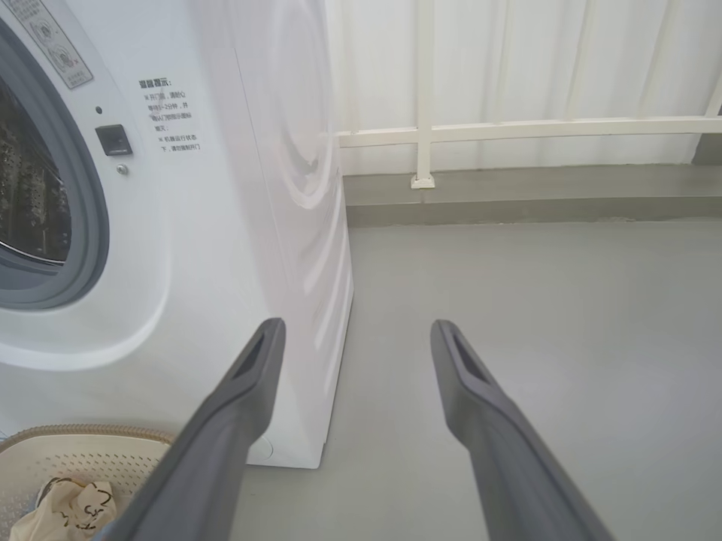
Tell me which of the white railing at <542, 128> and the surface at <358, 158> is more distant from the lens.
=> It's the surface at <358, 158>.
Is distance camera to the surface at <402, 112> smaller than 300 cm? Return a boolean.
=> true
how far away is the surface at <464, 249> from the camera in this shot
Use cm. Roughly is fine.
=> Looks like 102 cm.
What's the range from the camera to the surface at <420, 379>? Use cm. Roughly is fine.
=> Its depth is about 65 cm.
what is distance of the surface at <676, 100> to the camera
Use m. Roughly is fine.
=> The depth is 1.06 m.
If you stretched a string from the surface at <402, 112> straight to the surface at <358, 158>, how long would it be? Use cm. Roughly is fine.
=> Approximately 20 cm.
